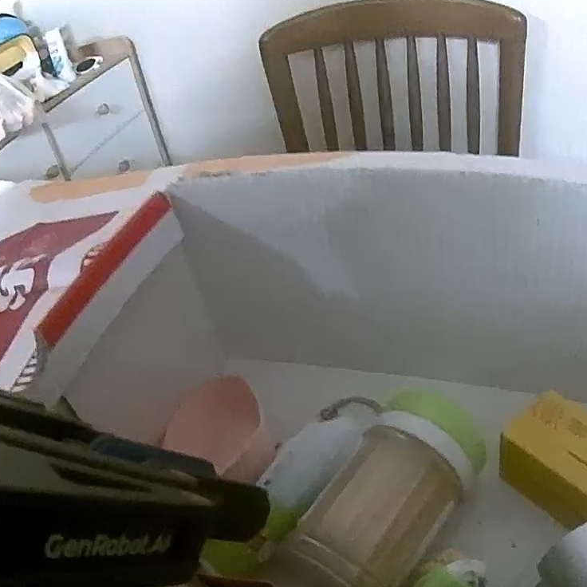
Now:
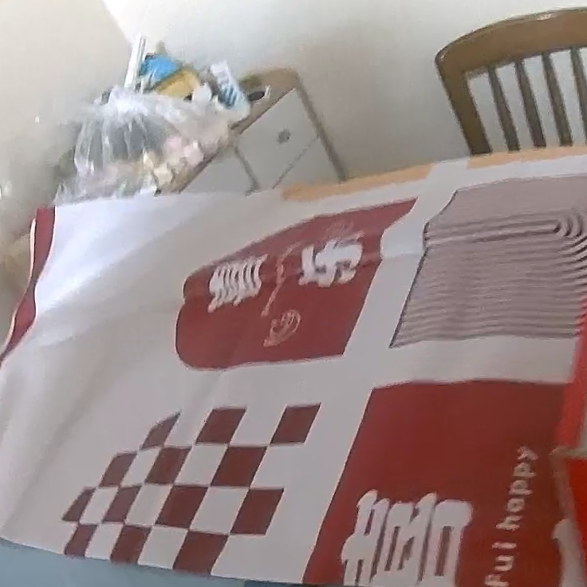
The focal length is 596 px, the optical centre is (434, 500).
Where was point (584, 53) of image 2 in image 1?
[420, 42]
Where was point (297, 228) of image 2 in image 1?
[17, 237]
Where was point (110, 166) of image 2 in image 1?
out of view
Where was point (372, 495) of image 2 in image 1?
out of view
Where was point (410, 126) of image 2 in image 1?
[234, 105]
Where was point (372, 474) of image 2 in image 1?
out of view
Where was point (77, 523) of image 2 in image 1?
out of view
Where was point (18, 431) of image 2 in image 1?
out of view
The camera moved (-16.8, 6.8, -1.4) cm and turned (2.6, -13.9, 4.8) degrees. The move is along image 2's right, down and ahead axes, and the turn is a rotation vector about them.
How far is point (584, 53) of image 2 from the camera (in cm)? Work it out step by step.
In image 1: (420, 42)
Lens distortion: too large to triangulate
Depth by eye: about 85.9 cm
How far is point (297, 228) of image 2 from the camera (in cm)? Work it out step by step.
In image 1: (17, 237)
Lens distortion: too large to triangulate
Depth by eye: about 53.9 cm
